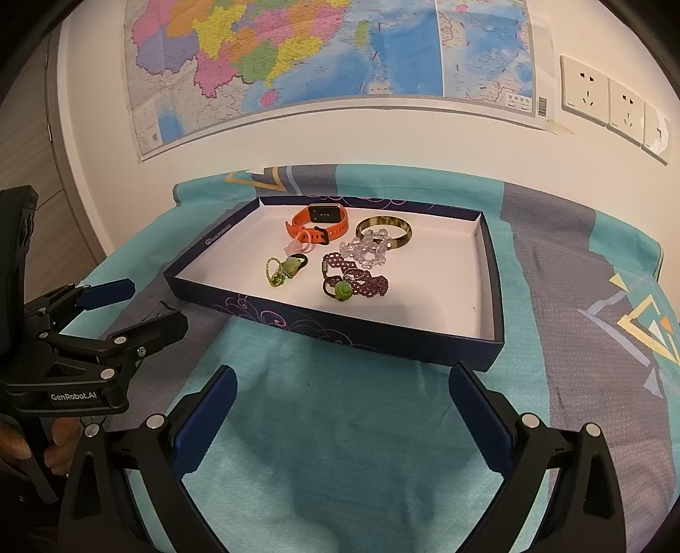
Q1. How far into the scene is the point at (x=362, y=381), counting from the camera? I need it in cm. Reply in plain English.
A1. Estimated at 15.7 centimeters.

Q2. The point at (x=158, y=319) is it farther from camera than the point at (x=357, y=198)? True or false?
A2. false

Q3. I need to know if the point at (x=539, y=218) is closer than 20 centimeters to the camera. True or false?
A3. false

